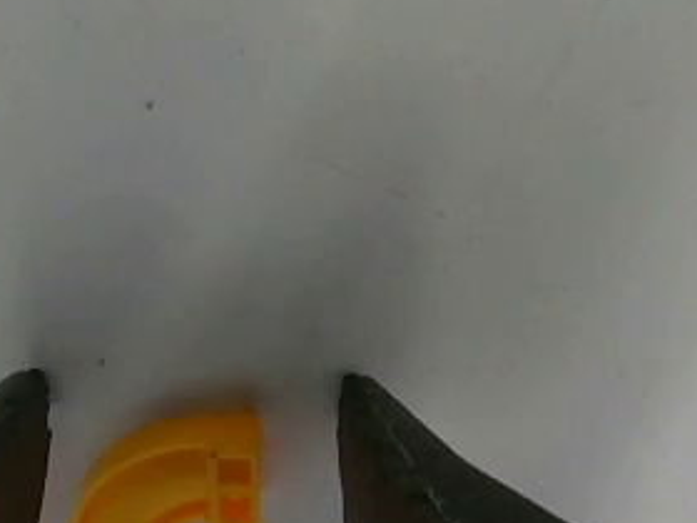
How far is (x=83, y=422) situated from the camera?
15.0cm

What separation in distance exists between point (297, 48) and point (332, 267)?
0.105ft

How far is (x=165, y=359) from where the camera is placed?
14.5cm

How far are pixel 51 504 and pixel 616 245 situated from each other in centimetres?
9.7

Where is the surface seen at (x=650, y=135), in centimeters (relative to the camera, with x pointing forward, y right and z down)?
(13.4, 3.9, -1.6)

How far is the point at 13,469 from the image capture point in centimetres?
12.0

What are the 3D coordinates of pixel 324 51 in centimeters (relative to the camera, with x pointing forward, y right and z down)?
(12.5, -0.3, -2.7)

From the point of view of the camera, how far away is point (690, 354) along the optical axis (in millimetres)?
150

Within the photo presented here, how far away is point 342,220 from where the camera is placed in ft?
0.448

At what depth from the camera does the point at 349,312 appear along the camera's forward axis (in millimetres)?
144

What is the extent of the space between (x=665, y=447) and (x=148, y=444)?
0.263 ft

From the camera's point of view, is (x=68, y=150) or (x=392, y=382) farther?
(x=392, y=382)

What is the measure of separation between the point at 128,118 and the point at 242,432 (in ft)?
0.168

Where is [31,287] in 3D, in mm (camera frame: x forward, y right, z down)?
(138, -46, 4)

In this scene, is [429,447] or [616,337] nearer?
[429,447]

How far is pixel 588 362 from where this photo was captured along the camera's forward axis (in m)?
0.150

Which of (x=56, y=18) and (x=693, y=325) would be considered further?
(x=693, y=325)

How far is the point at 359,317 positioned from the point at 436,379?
0.016m

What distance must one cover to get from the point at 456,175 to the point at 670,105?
28mm

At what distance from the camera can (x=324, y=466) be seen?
0.156m

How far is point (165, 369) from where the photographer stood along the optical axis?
146 millimetres
